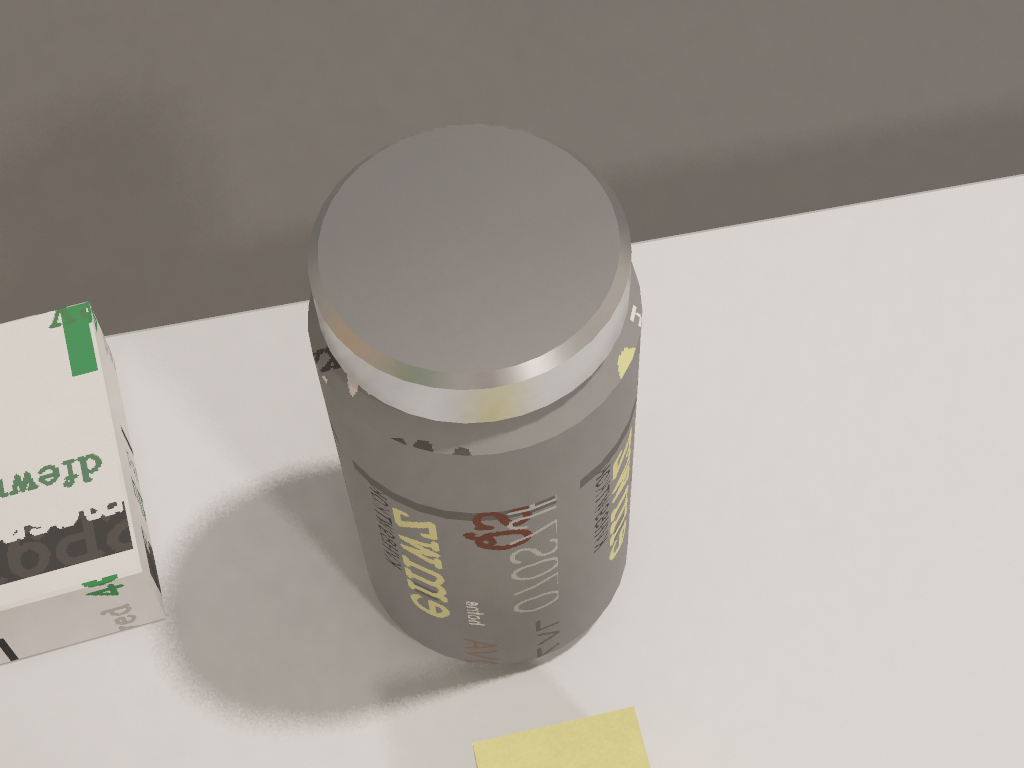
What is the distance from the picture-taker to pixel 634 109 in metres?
0.551

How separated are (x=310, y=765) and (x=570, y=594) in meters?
0.070

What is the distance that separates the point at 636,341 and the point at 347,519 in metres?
0.123

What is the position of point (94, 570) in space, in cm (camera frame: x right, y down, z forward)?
(-9.0, 4.0, 36.4)

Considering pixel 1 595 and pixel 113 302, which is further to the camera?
pixel 113 302

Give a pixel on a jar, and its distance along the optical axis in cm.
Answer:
[481, 384], 27.4 cm

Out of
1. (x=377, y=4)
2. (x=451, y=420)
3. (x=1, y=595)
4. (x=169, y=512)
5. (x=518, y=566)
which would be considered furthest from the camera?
(x=377, y=4)

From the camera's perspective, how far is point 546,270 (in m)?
0.284

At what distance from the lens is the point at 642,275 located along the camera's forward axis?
0.431 meters

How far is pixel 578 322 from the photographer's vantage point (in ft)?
0.912

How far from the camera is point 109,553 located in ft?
1.200

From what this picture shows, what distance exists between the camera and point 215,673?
380mm

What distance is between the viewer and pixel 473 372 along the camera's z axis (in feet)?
0.898

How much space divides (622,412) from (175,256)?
0.299 metres

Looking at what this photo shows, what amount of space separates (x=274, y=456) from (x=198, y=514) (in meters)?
0.023

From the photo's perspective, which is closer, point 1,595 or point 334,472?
point 1,595

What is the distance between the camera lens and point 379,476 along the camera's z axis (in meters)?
0.309

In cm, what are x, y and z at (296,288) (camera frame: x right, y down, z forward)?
(-7.7, -3.4, 60.0)
